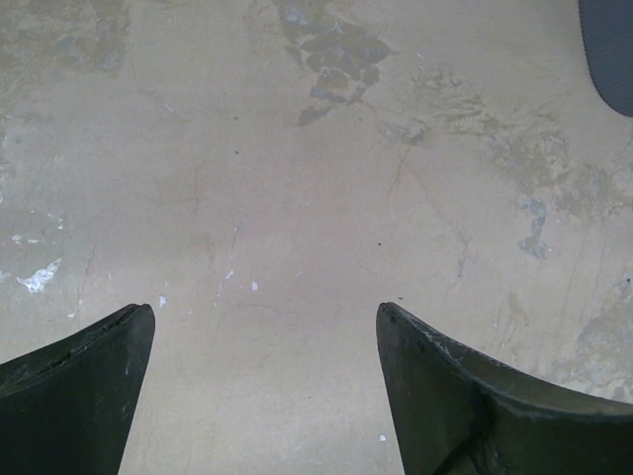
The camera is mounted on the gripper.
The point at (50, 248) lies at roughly 29.4 cm from the camera.
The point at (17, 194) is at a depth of 29.0 cm.
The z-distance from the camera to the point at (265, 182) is 34.7 cm.
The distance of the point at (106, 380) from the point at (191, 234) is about 22.9 cm.
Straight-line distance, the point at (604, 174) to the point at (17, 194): 53.7 cm.
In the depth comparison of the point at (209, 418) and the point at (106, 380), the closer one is the point at (106, 380).
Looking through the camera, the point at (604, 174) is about 45.5 cm away.
